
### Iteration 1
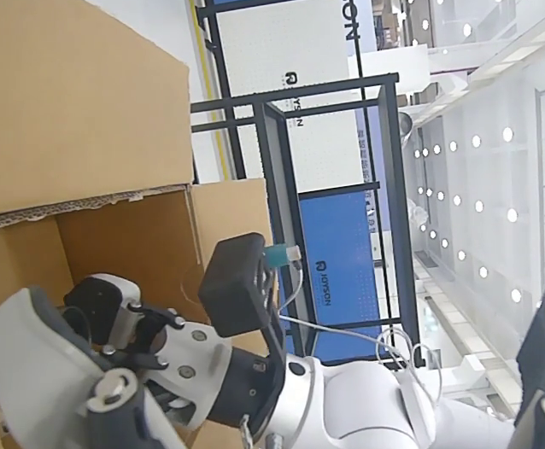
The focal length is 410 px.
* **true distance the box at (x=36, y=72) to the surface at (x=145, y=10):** 2.4 meters
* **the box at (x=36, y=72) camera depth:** 0.2 meters
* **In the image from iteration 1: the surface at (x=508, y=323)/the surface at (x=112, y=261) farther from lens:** the surface at (x=508, y=323)

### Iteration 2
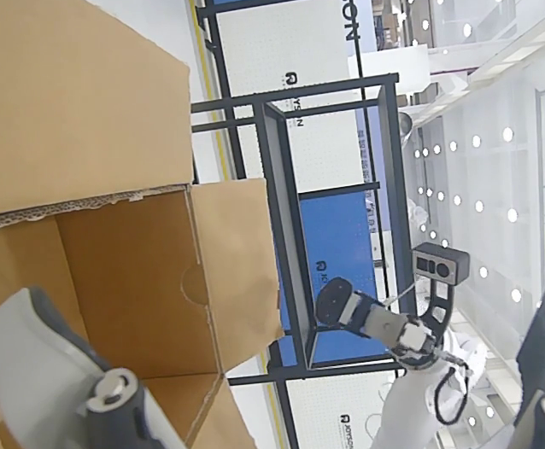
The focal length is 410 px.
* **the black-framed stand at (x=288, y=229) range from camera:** 1.2 meters

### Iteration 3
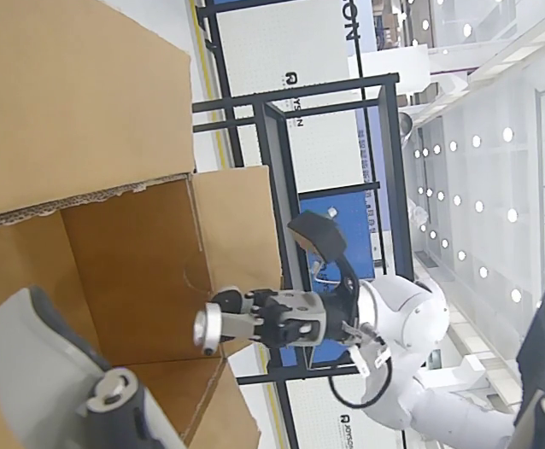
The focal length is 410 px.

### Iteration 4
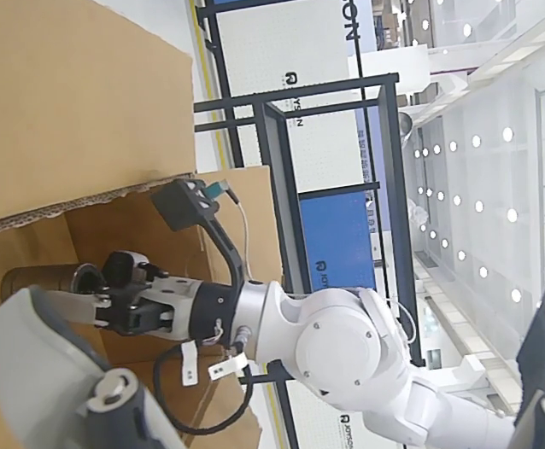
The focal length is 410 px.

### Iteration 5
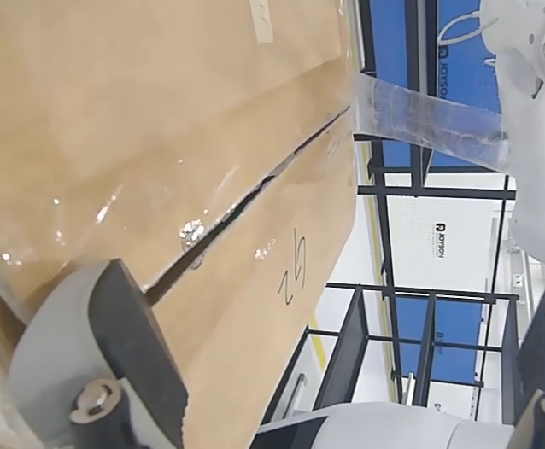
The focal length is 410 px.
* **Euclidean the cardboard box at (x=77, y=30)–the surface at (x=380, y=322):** 3.6 meters

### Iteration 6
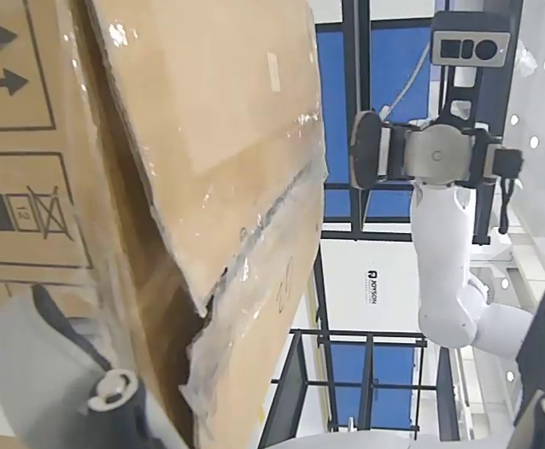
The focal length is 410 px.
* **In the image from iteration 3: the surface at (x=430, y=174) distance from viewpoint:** 7.4 meters
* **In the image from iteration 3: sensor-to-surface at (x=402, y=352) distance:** 0.5 meters
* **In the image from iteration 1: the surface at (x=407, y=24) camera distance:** 7.3 meters
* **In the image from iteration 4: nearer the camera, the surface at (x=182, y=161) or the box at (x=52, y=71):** the box at (x=52, y=71)
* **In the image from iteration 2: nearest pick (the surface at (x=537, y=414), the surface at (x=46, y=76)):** the surface at (x=537, y=414)
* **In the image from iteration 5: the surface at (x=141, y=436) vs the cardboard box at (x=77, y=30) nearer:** the surface at (x=141, y=436)
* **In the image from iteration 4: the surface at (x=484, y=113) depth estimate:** 6.4 meters
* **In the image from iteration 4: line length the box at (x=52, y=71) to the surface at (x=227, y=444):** 0.4 meters
